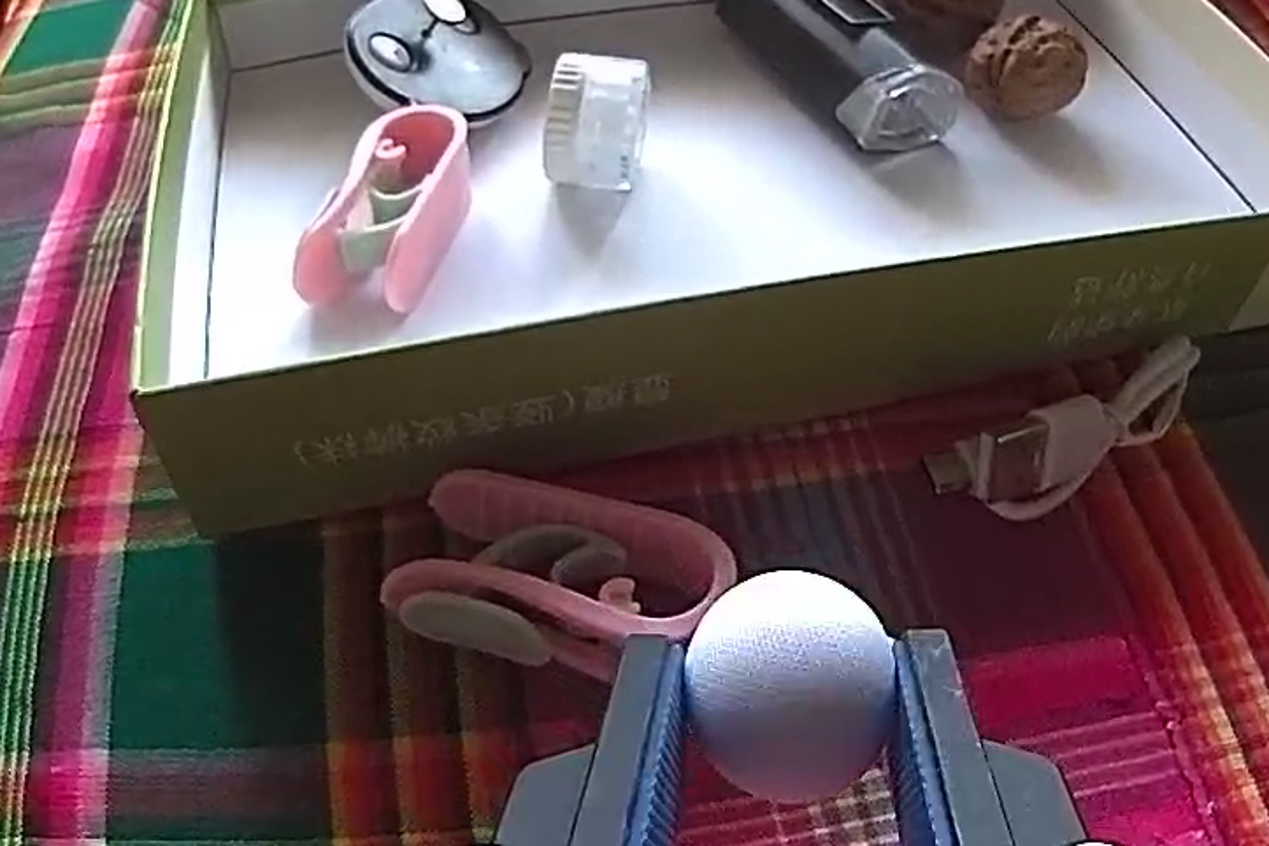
Looking at the grey ball, how wide is it? Spell it out.
Two centimetres
the grey ball or the pink clip nearer to camera
The grey ball
